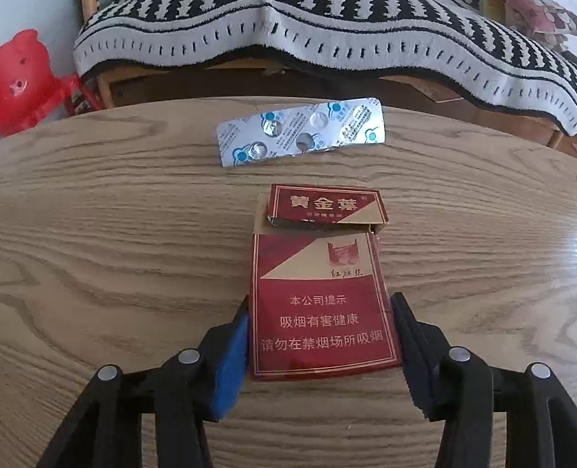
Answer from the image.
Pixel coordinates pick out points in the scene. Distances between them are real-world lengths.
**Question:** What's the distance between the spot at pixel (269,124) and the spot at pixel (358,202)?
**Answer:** They're about 8.2 cm apart.

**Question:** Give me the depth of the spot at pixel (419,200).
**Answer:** Approximately 17.1 cm.

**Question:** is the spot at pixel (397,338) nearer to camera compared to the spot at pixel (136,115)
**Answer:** yes

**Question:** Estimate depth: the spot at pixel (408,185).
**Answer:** The camera is 17.8 cm from the spot at pixel (408,185).

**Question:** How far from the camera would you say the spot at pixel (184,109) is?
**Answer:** Around 22.8 cm.

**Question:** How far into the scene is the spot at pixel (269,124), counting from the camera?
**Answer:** The camera is 17.6 cm from the spot at pixel (269,124).

